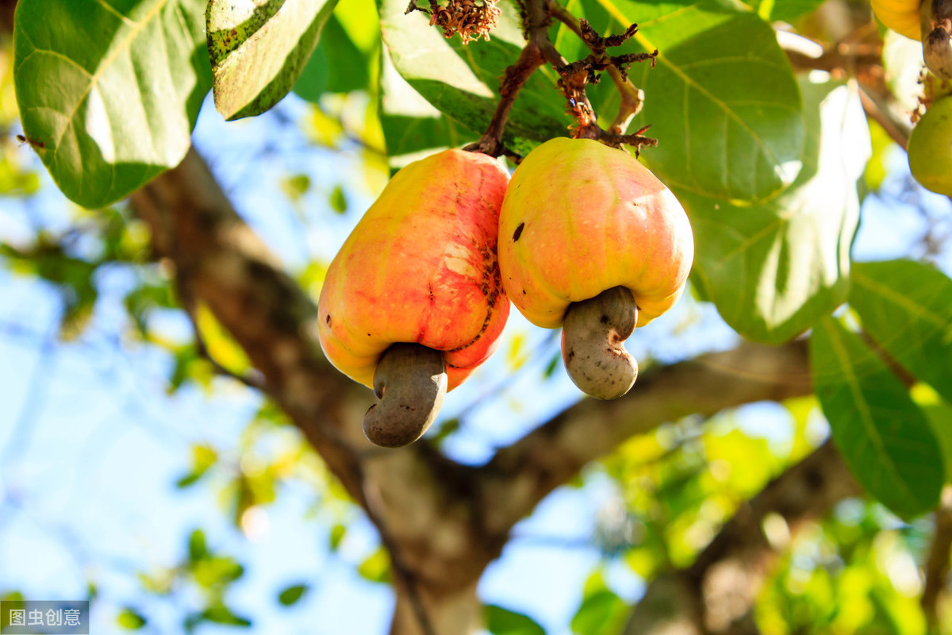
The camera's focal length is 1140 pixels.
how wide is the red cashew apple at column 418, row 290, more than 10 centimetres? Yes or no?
No.
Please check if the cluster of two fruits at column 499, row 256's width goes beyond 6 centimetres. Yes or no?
Yes.
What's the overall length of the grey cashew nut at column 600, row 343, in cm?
3 centimetres.
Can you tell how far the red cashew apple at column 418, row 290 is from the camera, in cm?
32 centimetres.
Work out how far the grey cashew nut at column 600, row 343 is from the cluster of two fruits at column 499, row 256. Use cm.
4 centimetres.
